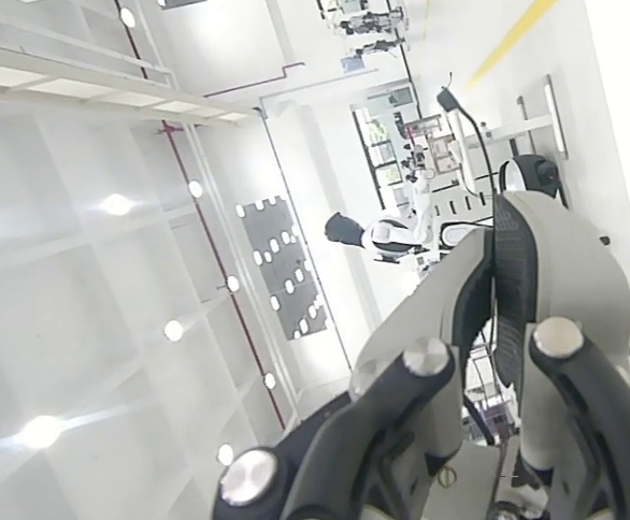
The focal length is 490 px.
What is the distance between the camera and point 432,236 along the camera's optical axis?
3.22 metres

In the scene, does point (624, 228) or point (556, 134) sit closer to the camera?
point (624, 228)

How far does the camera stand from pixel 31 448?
516.5cm

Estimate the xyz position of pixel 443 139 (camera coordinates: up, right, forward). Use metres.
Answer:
(0.750, 0.784, 2.868)

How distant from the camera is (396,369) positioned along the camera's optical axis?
86 millimetres

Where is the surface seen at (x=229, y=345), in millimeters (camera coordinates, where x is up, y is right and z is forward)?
(-1141, -1005, 7505)

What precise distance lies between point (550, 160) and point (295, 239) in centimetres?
511.0

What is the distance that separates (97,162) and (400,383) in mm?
6939

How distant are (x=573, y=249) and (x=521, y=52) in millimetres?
3193

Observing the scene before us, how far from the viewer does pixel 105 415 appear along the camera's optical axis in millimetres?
5739

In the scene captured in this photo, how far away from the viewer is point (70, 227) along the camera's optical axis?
6.08 m

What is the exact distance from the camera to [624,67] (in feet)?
1.25

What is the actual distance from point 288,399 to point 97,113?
448.2cm

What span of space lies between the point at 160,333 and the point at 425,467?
6.70m

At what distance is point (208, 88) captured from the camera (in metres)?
7.64

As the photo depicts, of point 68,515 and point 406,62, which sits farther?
point 406,62

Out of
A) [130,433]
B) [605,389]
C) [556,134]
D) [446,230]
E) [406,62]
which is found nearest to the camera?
[605,389]

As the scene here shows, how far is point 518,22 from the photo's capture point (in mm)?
2617

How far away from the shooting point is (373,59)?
6.80m

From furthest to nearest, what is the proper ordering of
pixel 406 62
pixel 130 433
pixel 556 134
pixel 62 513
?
pixel 406 62 > pixel 130 433 > pixel 62 513 > pixel 556 134

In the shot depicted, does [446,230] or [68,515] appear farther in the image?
[68,515]

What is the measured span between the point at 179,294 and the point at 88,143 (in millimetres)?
1970

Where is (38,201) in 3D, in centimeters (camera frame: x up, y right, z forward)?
(62.0, -247.7, 592.7)
